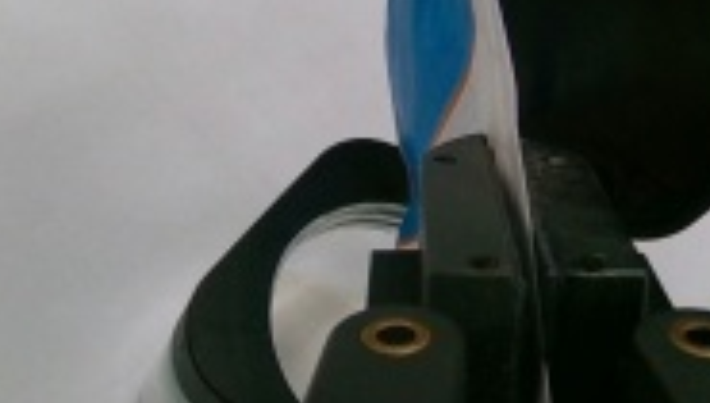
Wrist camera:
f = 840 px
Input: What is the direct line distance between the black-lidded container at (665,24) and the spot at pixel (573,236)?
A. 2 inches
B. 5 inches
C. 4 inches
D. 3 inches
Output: C
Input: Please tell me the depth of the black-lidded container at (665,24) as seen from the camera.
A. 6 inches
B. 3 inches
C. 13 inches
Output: A
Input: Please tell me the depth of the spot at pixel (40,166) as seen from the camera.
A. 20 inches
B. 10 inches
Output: B
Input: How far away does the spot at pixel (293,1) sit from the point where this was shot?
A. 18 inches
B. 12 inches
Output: B
